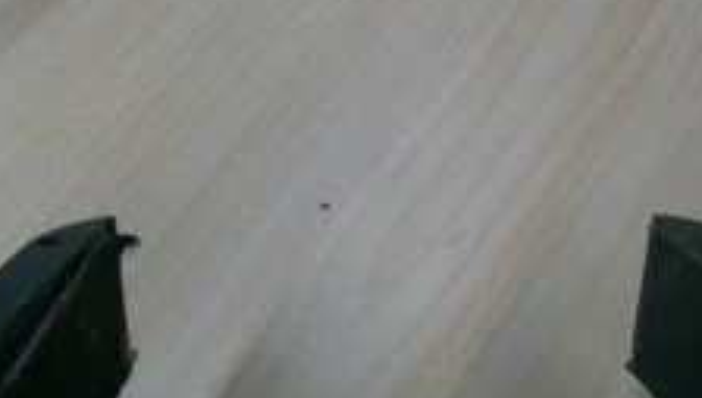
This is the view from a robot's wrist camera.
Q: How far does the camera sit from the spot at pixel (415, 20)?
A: 0.159 meters.
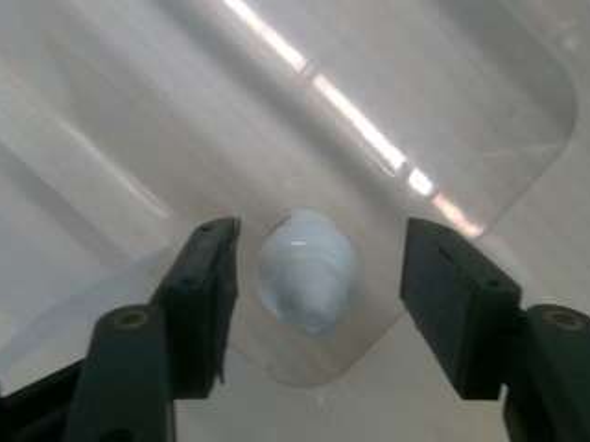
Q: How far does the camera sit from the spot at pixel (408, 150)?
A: 0.161 meters.
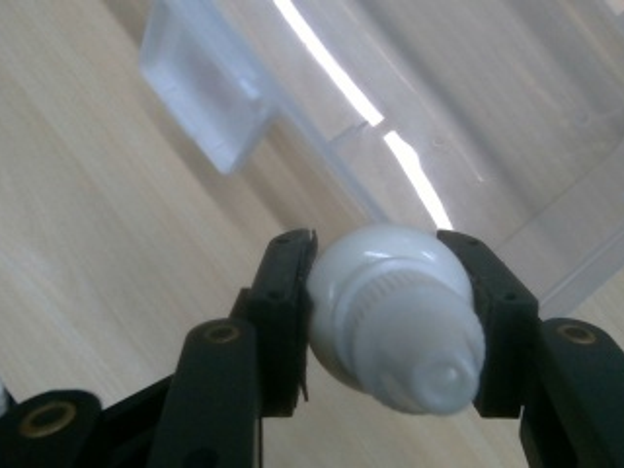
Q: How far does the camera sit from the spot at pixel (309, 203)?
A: 0.249 meters.
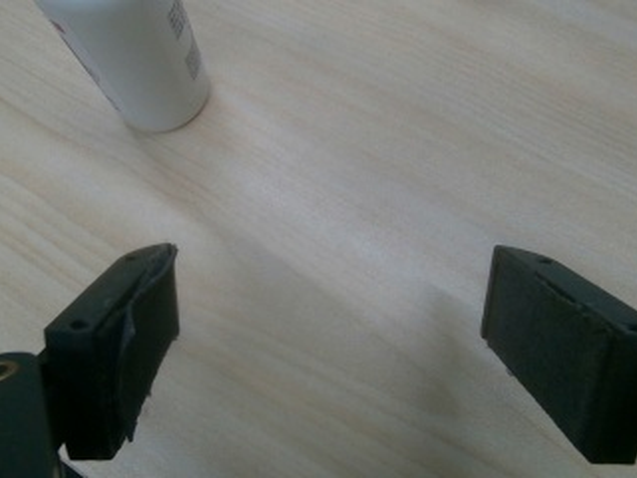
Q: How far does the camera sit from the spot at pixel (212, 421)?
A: 0.110 meters.
